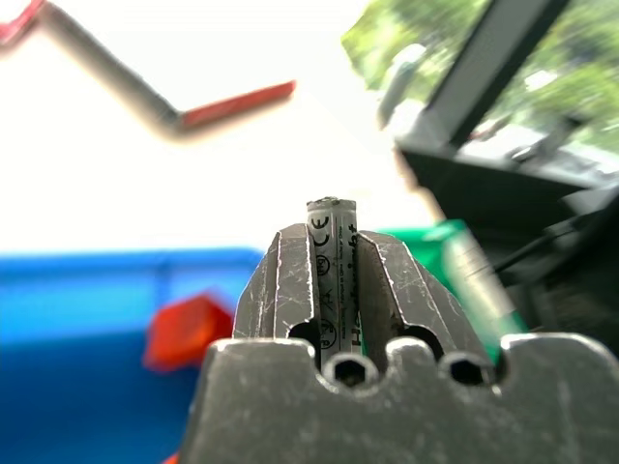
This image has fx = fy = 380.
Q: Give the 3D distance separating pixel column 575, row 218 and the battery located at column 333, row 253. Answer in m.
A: That's roughly 0.968 m.
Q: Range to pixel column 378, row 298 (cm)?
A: 7.2 cm or so.
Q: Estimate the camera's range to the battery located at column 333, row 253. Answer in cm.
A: Looks like 9.1 cm.
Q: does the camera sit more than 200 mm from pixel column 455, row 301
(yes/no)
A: No
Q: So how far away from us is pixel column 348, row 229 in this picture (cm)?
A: Roughly 9.4 cm from the viewpoint.
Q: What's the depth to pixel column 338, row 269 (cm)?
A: Depth: 9.1 cm.
